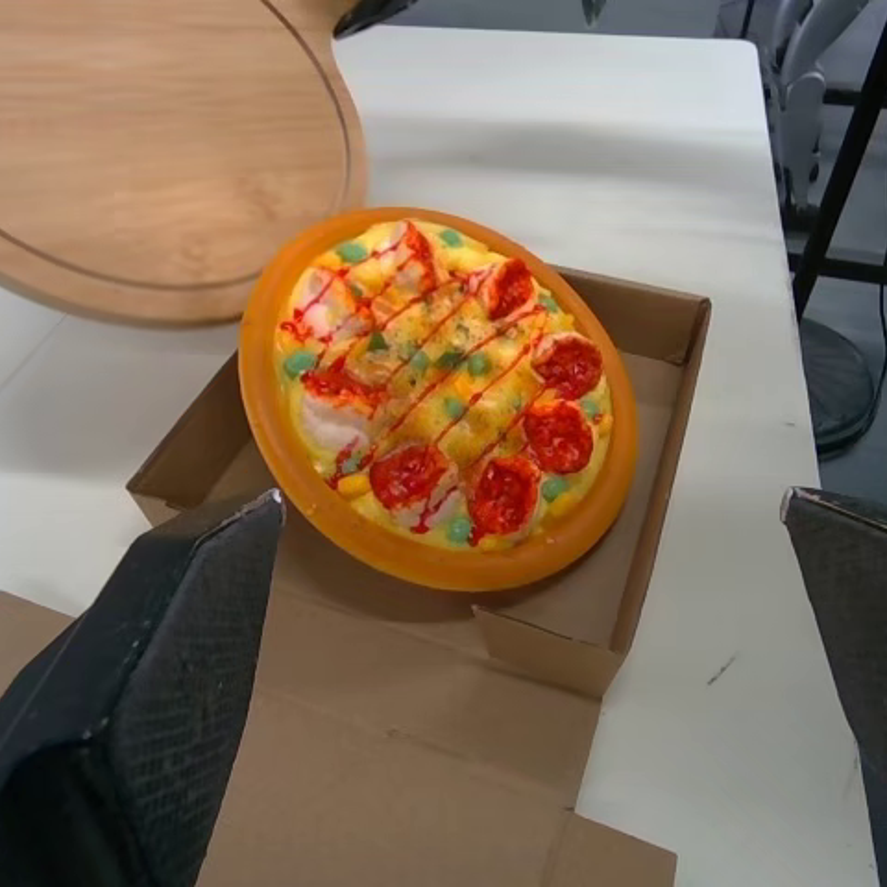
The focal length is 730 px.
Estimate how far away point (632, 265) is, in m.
0.420
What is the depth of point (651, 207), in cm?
46.2
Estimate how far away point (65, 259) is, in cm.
25.1
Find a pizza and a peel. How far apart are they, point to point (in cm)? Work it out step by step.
Pizza: at (440, 390), depth ≈ 27.4 cm
Peel: at (119, 148), depth ≈ 28.4 cm
Difference in the image plane ≈ 15.9 cm
Depth difference = 28.4 − 27.4 = 1.0 cm
Straight-line distance = √(difference in the image plane² + depth difference²) = √(15.9² + 1.0²) = 15.9 cm
